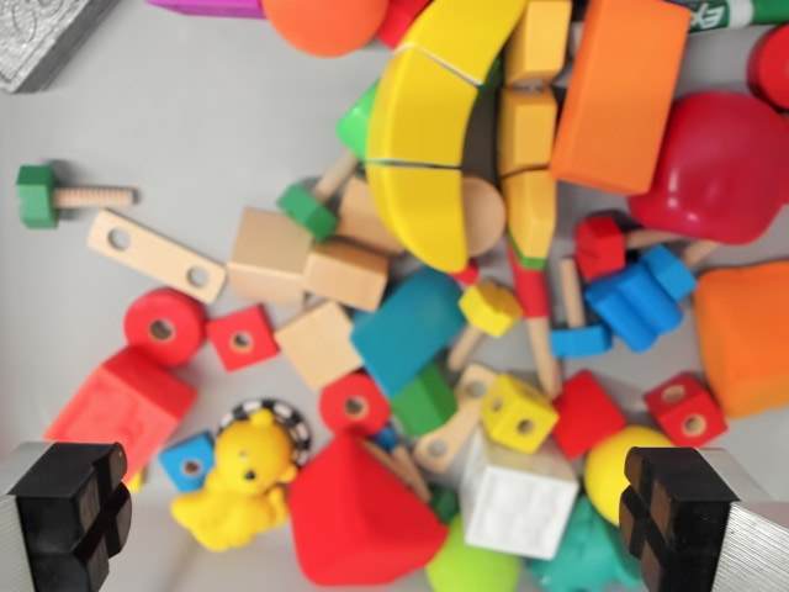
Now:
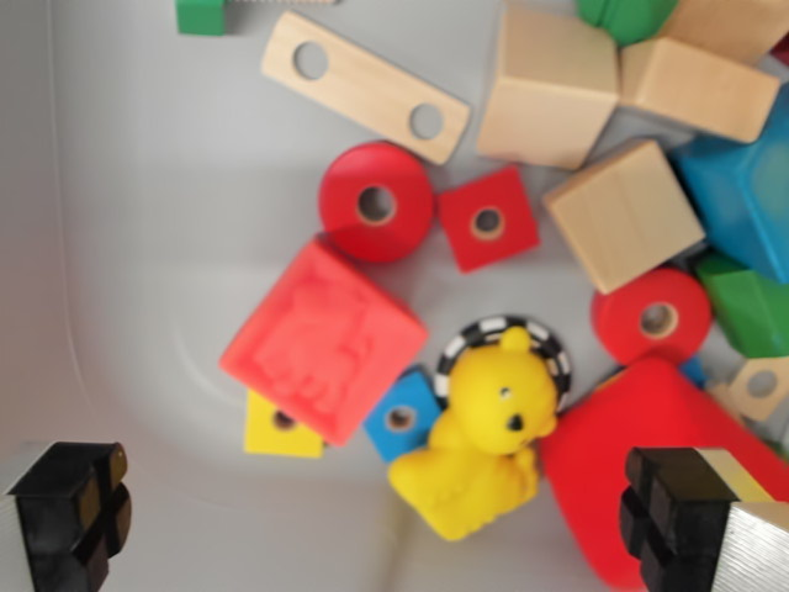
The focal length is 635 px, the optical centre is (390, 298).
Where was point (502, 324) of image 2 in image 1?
[258, 406]
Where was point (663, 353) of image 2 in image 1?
[359, 429]
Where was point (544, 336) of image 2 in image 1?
[287, 413]
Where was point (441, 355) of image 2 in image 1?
[219, 425]
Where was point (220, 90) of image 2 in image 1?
[62, 254]
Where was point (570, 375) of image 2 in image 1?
[309, 439]
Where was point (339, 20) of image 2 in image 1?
[138, 214]
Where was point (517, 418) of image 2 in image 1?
[251, 472]
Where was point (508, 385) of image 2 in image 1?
[245, 450]
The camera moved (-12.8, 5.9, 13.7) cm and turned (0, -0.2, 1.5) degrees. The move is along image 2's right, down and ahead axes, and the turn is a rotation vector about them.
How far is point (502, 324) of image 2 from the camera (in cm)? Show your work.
Match in image 1: (258, 406)
Lens distortion: small
Without the rotation = (258, 406) rotated by (0, 0.2, -1.5) degrees = (263, 409)
Parallax in x = 263 - 502 = -239 px
Pixels from centre = 263 - 390 = -127 px
Depth = (focal length · move right - pixels from centre · move ahead) / parallax = (635 · (-12.8) - (-127) · 13.7) / (-239) = (-8128 - (-1739.9)) / (-239) = -6388.1 / (-239) = 26.7 cm
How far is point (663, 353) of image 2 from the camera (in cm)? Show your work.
Match in image 1: (359, 429)
Lens distortion: small
Without the rotation = (359, 429) rotated by (0, 0.2, -1.5) degrees = (365, 430)
Parallax in x = 365 - 663 = -298 px
Pixels from centre = 365 - 390 = -25 px
Depth = (focal length · move right - pixels from centre · move ahead) / parallax = (635 · (-12.8) - (-25) · 13.7) / (-298) = (-8128 - (-342.5)) / (-298) = -7785.5 / (-298) = 26.1 cm
